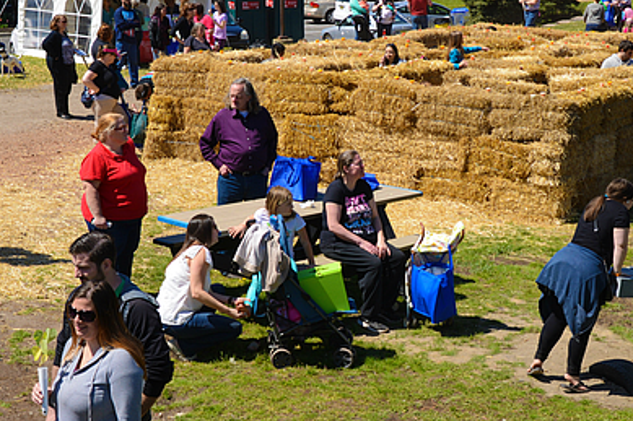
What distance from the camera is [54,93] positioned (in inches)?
833

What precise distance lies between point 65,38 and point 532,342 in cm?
1233

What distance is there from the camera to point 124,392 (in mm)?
4867

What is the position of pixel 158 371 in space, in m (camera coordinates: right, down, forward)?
(-0.85, 0.86, 5.97)

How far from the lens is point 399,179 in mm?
14608

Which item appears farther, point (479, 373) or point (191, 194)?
point (191, 194)

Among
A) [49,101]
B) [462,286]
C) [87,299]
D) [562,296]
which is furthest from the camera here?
[49,101]

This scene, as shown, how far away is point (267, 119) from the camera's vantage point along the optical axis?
11.2 meters

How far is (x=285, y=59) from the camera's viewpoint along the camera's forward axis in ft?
55.5

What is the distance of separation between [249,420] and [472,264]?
4.57 meters

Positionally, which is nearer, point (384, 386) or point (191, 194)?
point (384, 386)

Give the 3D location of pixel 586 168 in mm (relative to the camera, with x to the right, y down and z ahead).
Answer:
(3408, -530, 13501)

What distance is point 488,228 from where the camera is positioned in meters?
13.1

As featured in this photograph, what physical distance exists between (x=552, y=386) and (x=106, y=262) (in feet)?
13.0

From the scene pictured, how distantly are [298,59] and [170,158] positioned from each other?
8.19 feet

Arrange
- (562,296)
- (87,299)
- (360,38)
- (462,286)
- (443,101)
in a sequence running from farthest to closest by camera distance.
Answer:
(360,38)
(443,101)
(462,286)
(562,296)
(87,299)

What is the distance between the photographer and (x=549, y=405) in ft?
26.1

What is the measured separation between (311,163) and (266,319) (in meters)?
2.24

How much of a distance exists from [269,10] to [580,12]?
56.3ft

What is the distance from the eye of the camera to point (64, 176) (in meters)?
15.0

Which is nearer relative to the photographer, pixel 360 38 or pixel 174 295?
pixel 174 295

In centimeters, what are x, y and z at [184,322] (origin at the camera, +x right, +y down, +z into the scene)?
(-102, 87, 860)

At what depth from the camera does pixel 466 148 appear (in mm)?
13915
